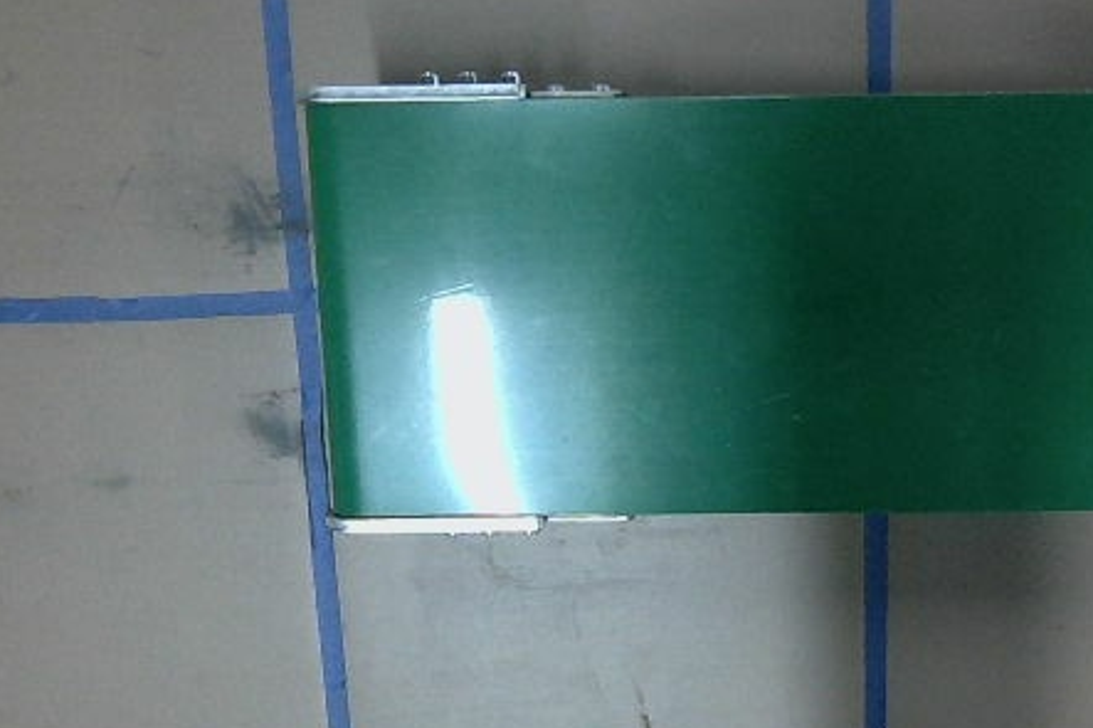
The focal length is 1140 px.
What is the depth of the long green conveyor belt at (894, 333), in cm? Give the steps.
Physical span ≈ 14.4 cm
Opposite edges: (893, 97), (895, 509)
Span in pixels = sqrt((895 - 893)^2 + (509 - 97)^2) = 412 px
Depth = focal length * physical span / span in pixels = 1140 * 14.4 / 412 = 39.8 cm
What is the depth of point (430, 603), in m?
0.499
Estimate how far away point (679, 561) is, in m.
0.494
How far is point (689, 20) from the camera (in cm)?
45.4
